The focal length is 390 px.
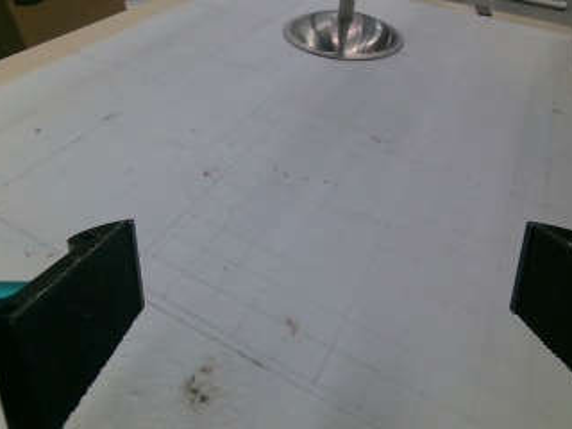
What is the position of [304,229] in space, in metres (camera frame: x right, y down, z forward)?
(0.012, 0.010, 0.256)

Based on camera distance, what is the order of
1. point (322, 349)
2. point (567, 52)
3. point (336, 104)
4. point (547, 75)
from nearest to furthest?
point (322, 349) → point (336, 104) → point (547, 75) → point (567, 52)

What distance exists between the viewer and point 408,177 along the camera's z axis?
297 millimetres

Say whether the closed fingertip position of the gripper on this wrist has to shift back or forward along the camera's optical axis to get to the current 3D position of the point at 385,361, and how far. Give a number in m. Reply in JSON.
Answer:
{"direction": "forward", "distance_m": 0.083}

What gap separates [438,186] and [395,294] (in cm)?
10.8

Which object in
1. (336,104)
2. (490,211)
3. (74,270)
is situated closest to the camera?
(74,270)

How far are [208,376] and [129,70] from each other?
334 mm

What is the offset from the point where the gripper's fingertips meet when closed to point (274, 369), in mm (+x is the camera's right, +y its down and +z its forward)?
(-16, 69, 78)

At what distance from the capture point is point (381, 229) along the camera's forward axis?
25.9 cm

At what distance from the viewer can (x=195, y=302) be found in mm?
215

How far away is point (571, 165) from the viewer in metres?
0.32

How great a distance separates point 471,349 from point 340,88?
0.28 metres

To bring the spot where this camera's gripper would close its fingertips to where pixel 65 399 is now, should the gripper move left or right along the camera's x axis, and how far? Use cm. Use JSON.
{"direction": "left", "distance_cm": 4.8}

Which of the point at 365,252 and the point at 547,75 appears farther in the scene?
the point at 547,75

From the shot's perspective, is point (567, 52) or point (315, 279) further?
point (567, 52)

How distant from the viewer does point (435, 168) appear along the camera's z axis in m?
0.31

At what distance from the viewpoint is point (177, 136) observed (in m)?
0.32

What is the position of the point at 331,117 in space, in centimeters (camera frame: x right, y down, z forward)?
(4.1, -8.9, 35.3)

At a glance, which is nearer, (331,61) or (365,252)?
(365,252)

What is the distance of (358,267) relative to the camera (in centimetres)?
23.7

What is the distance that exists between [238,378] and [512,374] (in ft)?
0.45

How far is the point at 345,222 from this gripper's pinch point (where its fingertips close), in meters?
0.15

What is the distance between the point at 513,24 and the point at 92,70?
55.9cm

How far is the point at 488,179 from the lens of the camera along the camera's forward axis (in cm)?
30.0

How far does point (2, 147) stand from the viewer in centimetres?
30.3

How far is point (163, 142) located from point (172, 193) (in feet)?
0.21

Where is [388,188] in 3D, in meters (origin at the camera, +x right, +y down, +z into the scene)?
(0.076, -0.019, 0.288)
